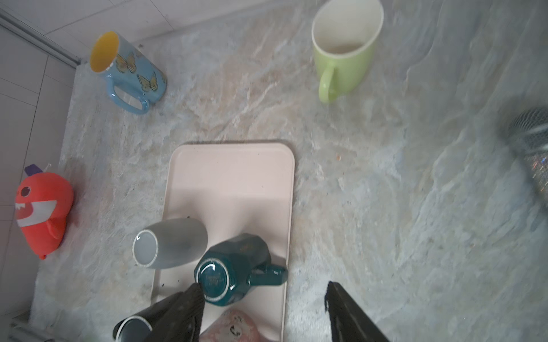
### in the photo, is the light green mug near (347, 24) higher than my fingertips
Yes.

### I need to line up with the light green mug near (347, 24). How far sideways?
Something like 11.8 centimetres right.

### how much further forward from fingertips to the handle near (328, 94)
Roughly 21.9 centimetres.

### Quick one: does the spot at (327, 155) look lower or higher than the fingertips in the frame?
The spot at (327, 155) is higher in the frame.

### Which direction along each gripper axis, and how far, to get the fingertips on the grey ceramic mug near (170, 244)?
You'd move 14.2 centimetres left, 12.2 centimetres down and 16.6 centimetres forward.

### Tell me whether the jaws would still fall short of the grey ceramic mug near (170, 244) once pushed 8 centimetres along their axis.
Yes

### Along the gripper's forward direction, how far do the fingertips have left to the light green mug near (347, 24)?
That'd be 26.5 centimetres.

